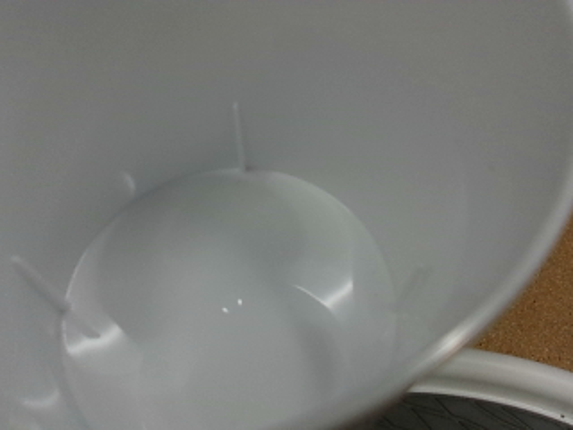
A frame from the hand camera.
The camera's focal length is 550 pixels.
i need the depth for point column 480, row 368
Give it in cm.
20.1 cm.
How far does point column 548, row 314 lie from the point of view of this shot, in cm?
41.7 cm.
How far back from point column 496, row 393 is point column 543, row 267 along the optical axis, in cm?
24.1 cm.
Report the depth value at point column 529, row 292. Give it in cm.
43.0 cm.
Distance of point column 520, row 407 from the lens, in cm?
19.9 cm.
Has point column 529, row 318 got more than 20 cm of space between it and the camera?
Yep.
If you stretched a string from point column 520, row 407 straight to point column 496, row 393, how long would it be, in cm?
0.9 cm.
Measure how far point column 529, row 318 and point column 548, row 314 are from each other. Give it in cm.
1.5 cm.
